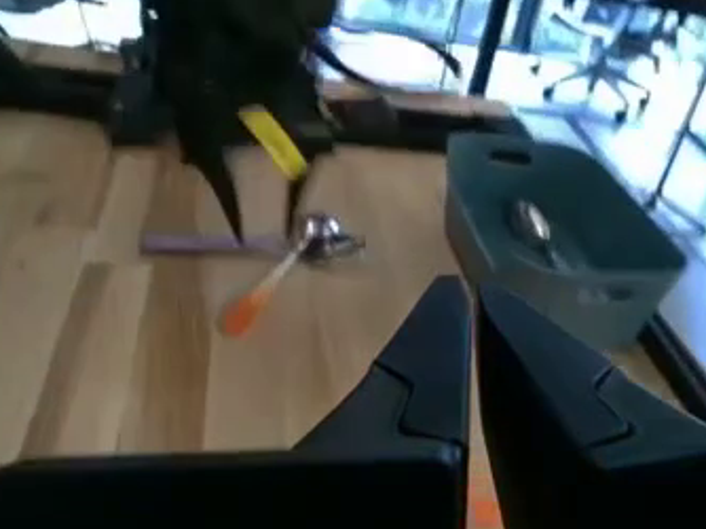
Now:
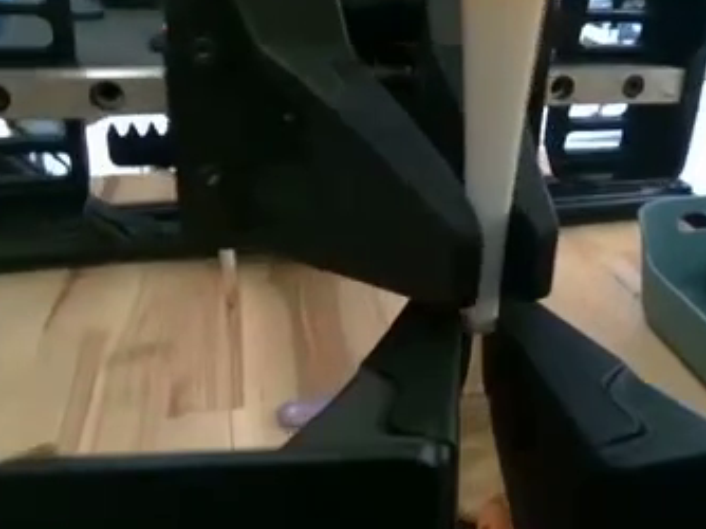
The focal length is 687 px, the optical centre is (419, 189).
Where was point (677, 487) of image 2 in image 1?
on the gripper
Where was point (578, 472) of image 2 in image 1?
on the gripper
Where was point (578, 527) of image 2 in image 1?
on the gripper
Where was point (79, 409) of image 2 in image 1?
out of view
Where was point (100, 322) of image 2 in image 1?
out of view
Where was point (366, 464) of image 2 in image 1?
on the gripper
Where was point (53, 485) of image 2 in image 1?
on the gripper
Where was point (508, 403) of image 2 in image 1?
on the gripper
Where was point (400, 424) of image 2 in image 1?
on the gripper
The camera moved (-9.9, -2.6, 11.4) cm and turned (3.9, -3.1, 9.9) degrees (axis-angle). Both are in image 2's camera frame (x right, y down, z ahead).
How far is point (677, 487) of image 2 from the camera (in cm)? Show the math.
In image 1: it moves with the camera, so can't triangulate
Estimated depth ≈ 4.6 cm
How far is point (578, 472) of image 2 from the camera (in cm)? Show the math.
In image 1: it moves with the camera, so can't triangulate
Estimated depth ≈ 6.2 cm
